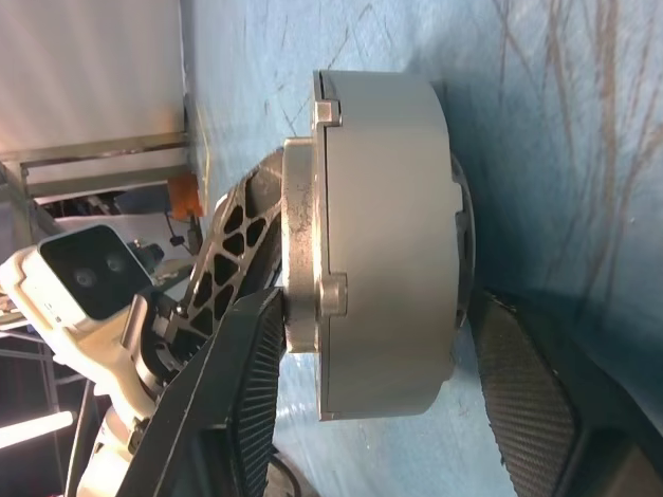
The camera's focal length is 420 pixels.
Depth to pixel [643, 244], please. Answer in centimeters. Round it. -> Around 7 cm.
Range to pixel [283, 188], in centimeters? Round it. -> Around 10 cm.
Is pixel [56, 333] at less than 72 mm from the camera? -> Nope.
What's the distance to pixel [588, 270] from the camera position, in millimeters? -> Around 83 mm.
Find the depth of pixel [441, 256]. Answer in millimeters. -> Around 84 mm.
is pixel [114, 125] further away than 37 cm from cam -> Yep.
